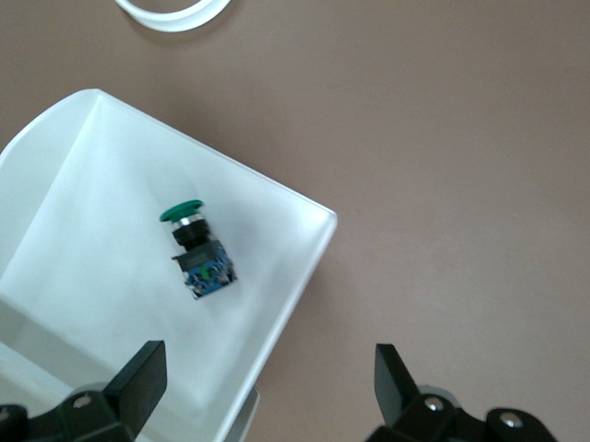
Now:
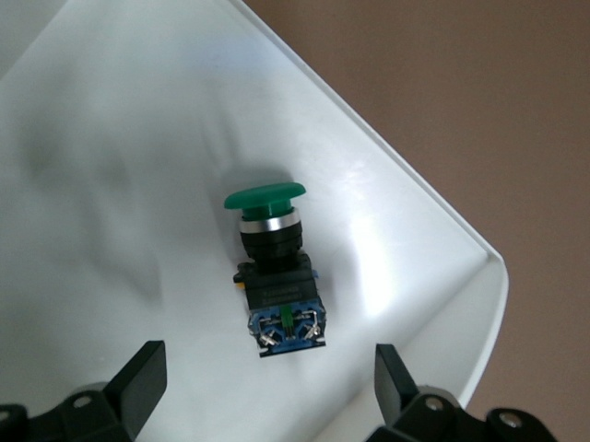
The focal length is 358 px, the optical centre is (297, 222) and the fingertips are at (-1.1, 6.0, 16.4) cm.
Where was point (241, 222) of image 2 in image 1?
[171, 226]
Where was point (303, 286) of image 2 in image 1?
[208, 252]
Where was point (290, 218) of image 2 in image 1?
[194, 217]
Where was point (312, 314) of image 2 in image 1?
[218, 268]
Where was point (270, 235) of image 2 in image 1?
[184, 228]
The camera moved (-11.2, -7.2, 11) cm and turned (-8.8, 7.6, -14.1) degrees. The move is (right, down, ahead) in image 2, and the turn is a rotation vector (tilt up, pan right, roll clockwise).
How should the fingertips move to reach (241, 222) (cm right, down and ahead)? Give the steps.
In image 1: (171, 226)
Lens distortion: small
With the camera's turn undone = (171, 226) rotated by (8.8, -7.6, 14.1) degrees = (122, 130)
Shift in x = 122 − 241 = -119 px
Pixels from centre = 122 − 297 = -175 px
Depth = (focal length × move right − pixels from centre × move ahead) ÷ shift = (358 × (-11.2) − (-175) × 11) ÷ (-119) = (-4009.6 − (-1925)) ÷ (-119) = -2084.6 ÷ (-119) = 17.5 cm
Right of the camera = (x − centre x) × depth ÷ focal length = (241 − 297) × 17.5 ÷ 358 = -2.7 cm
Down from the camera = (y − centre y) × depth ÷ focal length = (222 − 222) × 17.5 ÷ 358 = 0.0 cm
From the fingertips = (right, down, depth) − fingertips = (-2.7, 0.0, 17.5) − (-1.1, 6.0, 16.4) = (-1.6, -6.0, 1.1) cm
Would the fingertips close on that exact spot? no
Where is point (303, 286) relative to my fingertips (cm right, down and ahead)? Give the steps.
In image 1: (208, 252)
Lens distortion: small
With the camera's turn undone = (208, 252) rotated by (8.8, -7.6, 14.1) degrees = (157, 168)
Shift in x = 157 − 303 = -146 px
Pixels from centre = 157 − 297 = -140 px
Depth = (focal length × move right − pixels from centre × move ahead) ÷ shift = (358 × (-11.2) − (-140) × 11) ÷ (-146) = (-4009.6 − (-1540)) ÷ (-146) = -2469.6 ÷ (-146) = 16.9 cm
Right of the camera = (x − centre x) × depth ÷ focal length = (303 − 297) × 16.9 ÷ 358 = 0.3 cm
Down from the camera = (y − centre y) × depth ÷ focal length = (286 − 222) × 16.9 ÷ 358 = 3.0 cm
From the fingertips = (right, down, depth) − fingertips = (0.3, 3.0, 16.9) − (-1.1, 6.0, 16.4) = (1.4, -3.0, 0.5) cm
Would the fingertips close on that exact spot? no
